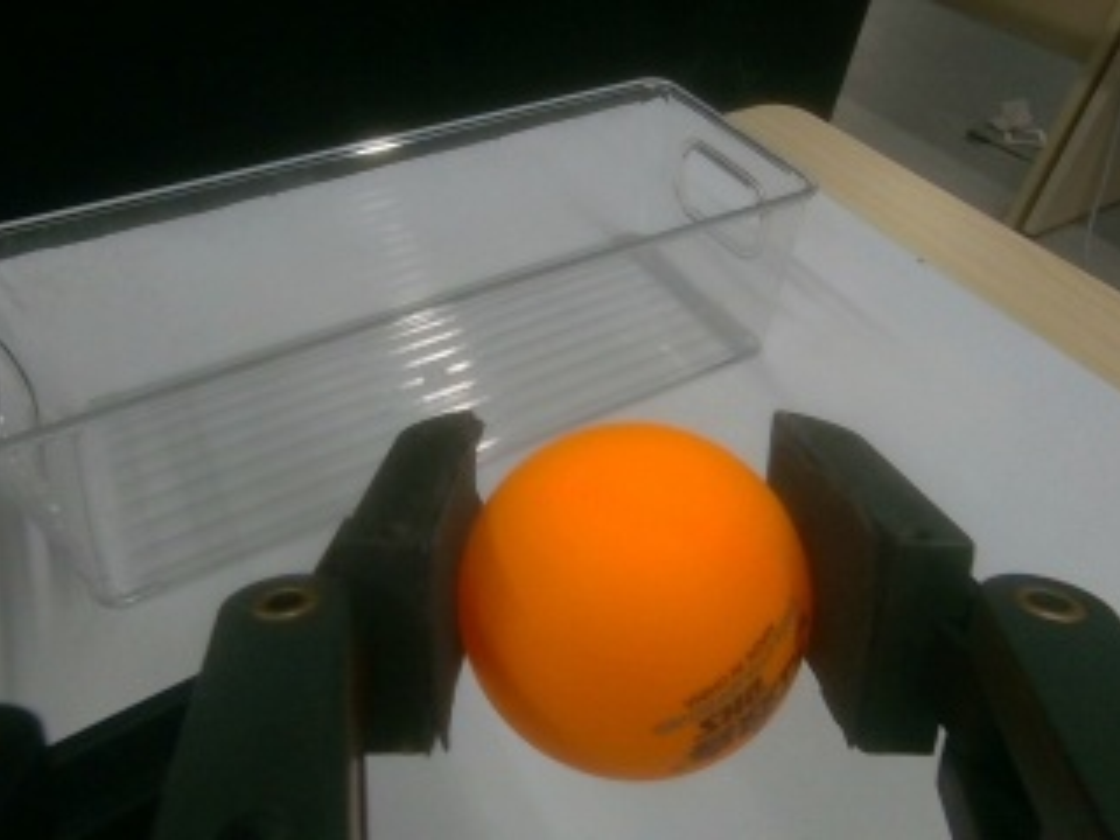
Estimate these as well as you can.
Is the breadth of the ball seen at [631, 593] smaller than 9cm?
yes
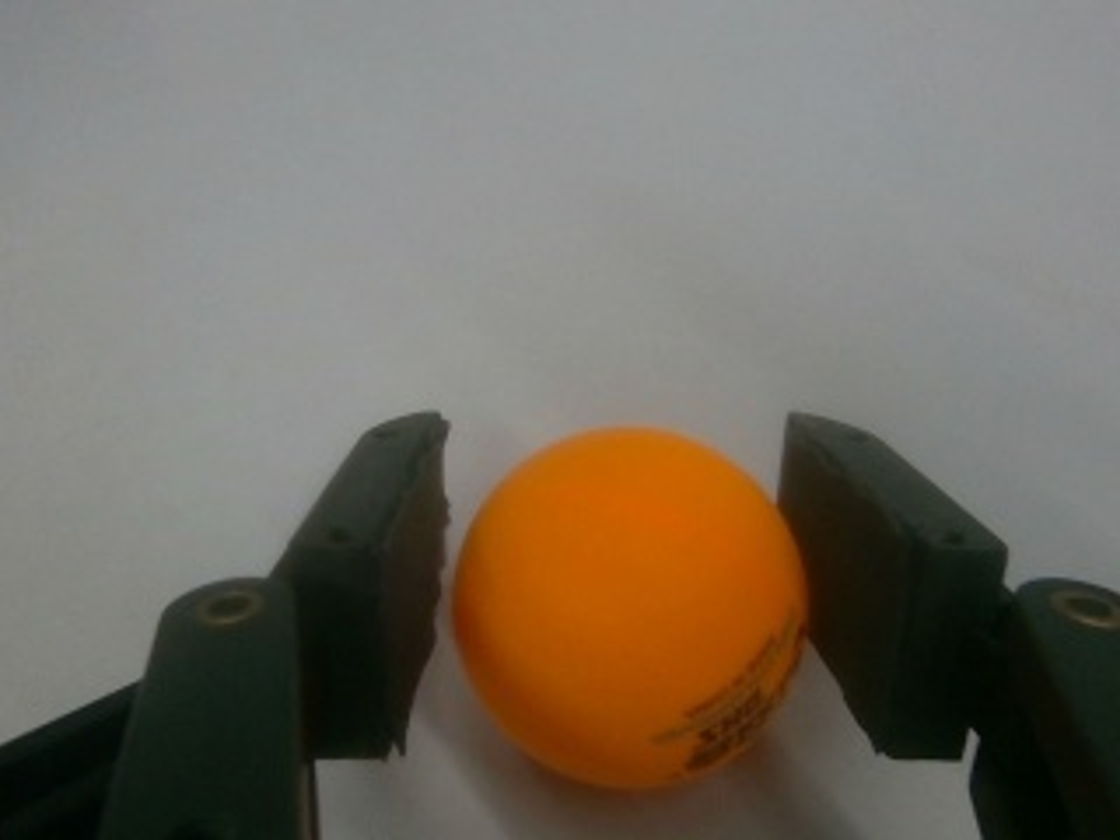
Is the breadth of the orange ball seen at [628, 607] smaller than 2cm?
no
